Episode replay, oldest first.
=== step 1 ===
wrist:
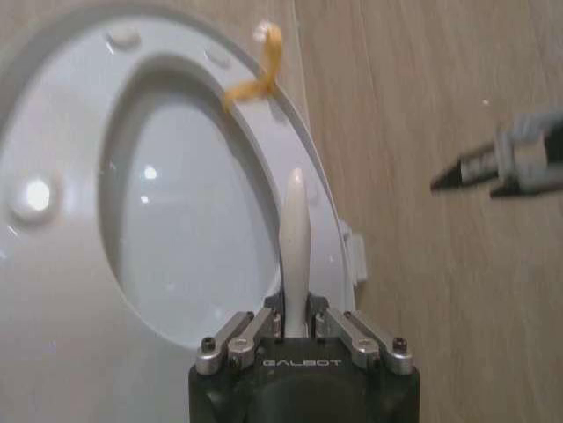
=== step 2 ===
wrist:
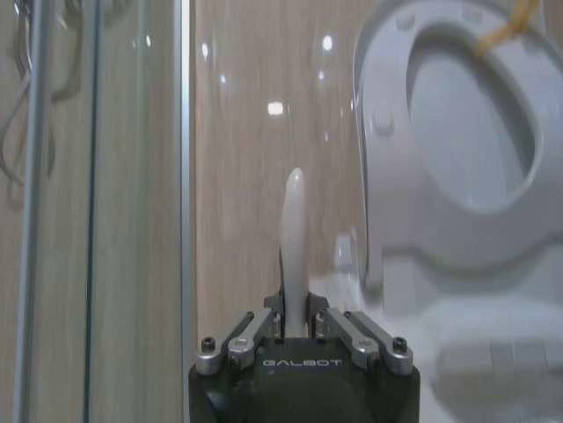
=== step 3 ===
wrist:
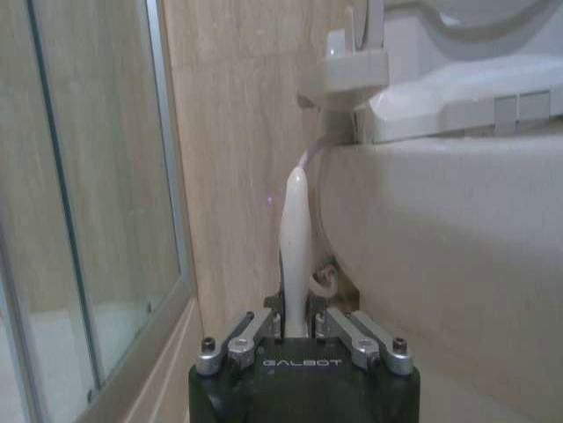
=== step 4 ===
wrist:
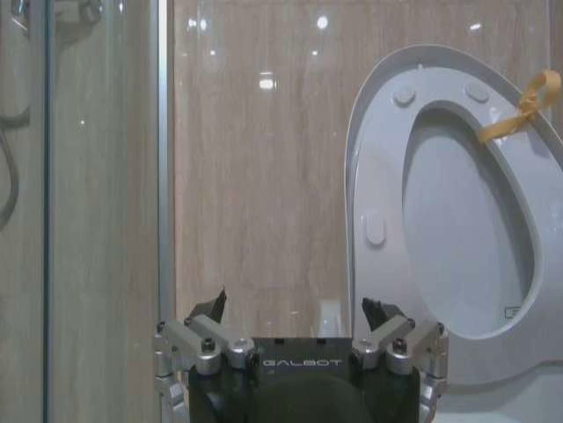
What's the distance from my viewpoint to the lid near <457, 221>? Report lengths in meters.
Roughly 0.512 m from the viewpoint.
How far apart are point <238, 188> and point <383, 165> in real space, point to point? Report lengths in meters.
Roughly 0.363 m in a straight line.
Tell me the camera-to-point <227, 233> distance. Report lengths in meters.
0.697 m from the camera.
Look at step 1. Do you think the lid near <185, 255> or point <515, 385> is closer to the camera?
It looks like the lid near <185, 255> is nearer.
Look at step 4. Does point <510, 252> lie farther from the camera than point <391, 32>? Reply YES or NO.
NO
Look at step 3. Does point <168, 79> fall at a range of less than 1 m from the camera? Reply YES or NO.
YES
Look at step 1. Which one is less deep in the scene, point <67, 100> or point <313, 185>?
That would be point <67, 100>.
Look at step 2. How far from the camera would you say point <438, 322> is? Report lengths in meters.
Roughly 0.424 m.
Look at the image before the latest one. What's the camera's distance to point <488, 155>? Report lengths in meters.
Approximately 0.213 m.
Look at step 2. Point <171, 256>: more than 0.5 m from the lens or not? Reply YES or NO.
YES
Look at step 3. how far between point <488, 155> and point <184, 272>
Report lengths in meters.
About 0.606 m apart.
